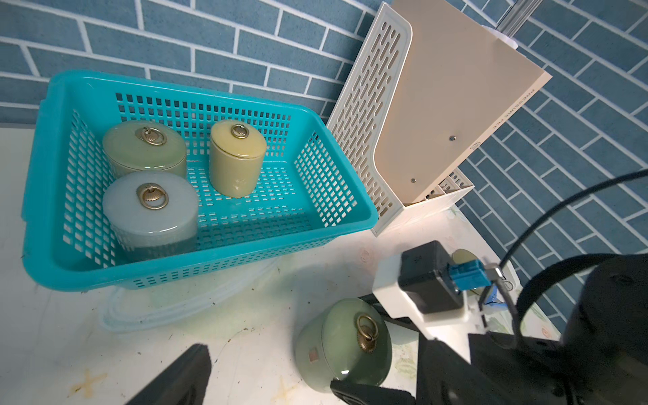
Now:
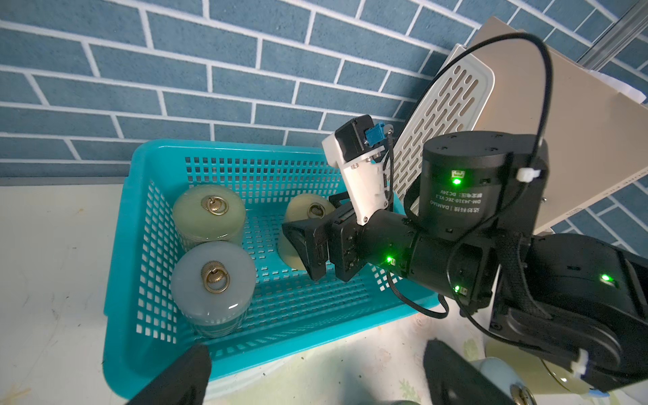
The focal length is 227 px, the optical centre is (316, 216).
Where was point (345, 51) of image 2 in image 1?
[282, 1]
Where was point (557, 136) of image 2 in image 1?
[459, 79]
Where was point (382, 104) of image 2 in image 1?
[325, 63]
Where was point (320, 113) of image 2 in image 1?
[264, 68]
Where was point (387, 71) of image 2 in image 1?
[325, 28]
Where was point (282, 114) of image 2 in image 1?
[224, 65]
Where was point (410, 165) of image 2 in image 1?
[352, 122]
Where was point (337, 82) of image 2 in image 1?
[278, 34]
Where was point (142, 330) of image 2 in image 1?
[72, 243]
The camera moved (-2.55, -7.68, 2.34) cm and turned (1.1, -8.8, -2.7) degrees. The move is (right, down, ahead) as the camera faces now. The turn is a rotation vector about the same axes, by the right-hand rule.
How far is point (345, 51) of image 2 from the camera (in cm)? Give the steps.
Same point in image 1: (282, 1)
Lens distortion: small, but non-square pixels can throw off triangulation
Depth by eye: about 33.4 cm
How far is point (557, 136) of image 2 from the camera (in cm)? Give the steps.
Same point in image 1: (459, 79)
Lens distortion: small, but non-square pixels can throw off triangulation
Depth by eye: about 26.7 cm
